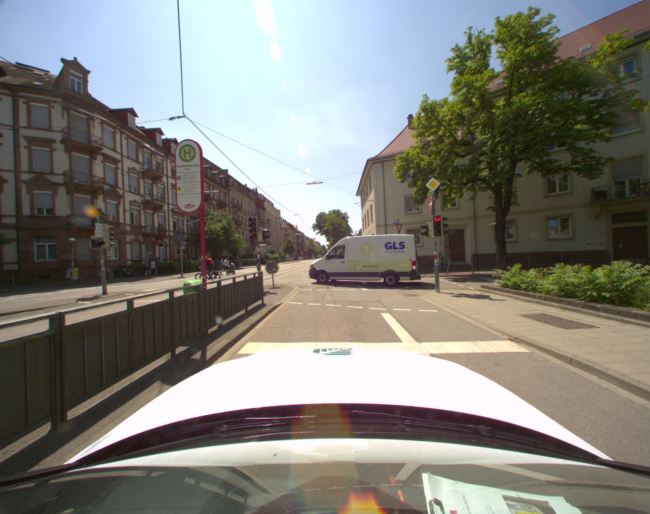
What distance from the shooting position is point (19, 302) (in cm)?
1019

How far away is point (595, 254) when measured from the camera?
15677 millimetres

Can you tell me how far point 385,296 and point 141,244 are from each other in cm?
3011

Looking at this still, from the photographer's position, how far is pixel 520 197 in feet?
59.3

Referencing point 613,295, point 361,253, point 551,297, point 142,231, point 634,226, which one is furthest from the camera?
point 142,231

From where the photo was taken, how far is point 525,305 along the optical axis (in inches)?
262

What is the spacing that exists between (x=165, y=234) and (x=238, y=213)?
2478 centimetres

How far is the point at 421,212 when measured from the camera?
71.3 ft

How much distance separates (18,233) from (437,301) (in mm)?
31282

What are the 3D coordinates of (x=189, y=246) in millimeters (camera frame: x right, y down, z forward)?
(-21219, -1303, 36867)

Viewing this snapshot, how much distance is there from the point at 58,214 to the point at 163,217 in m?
11.2

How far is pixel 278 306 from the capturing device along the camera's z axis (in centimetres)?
754

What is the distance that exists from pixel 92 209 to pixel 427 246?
100 ft

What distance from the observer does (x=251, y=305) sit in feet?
22.8

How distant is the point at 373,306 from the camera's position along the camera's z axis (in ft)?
24.7

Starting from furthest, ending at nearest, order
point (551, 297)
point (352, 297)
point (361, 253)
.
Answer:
1. point (361, 253)
2. point (352, 297)
3. point (551, 297)

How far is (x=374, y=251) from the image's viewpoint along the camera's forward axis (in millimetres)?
12265

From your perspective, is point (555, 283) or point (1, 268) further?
point (1, 268)

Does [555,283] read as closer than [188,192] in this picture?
No

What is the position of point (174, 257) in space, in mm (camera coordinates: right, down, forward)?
(-21282, 243, 33406)

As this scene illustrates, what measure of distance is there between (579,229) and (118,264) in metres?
39.0

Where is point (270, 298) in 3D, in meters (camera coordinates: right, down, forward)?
(-2.18, 1.55, 8.95)

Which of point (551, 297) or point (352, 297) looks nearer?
point (551, 297)
